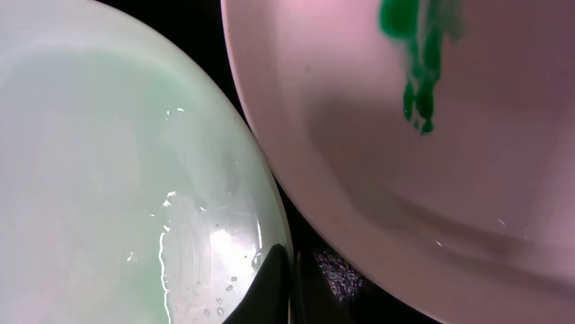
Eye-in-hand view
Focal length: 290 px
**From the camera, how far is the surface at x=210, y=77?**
9.5 cm

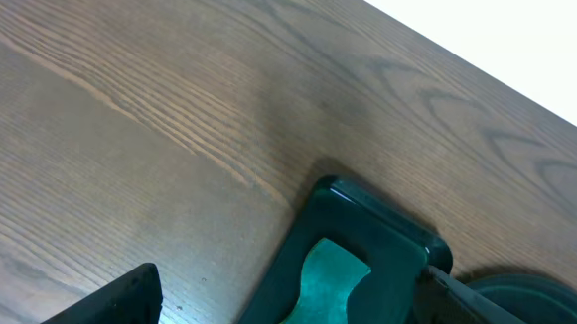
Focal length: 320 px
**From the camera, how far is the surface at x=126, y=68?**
41.6 cm

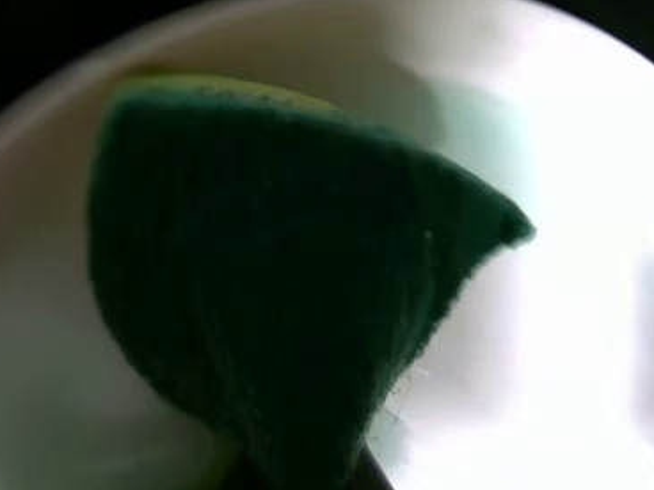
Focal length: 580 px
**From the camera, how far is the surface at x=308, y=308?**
8.8 cm

